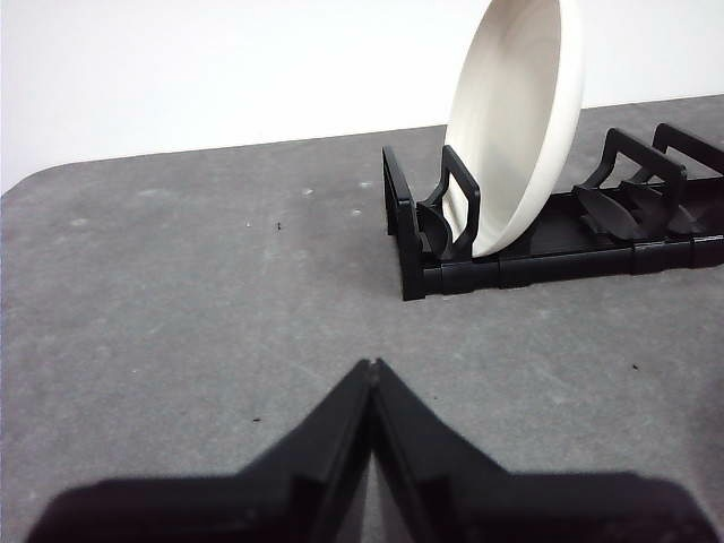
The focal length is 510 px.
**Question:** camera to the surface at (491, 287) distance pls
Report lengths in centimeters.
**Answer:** 38.0 cm.

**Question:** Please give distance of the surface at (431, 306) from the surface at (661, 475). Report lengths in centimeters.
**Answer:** 17.1 cm.

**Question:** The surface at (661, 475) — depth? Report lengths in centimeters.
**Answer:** 24.0 cm.

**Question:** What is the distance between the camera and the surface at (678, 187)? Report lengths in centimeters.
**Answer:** 35.5 cm.

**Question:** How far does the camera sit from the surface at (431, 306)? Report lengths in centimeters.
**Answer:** 36.6 cm.

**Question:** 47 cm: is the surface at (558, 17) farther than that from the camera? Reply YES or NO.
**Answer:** NO.

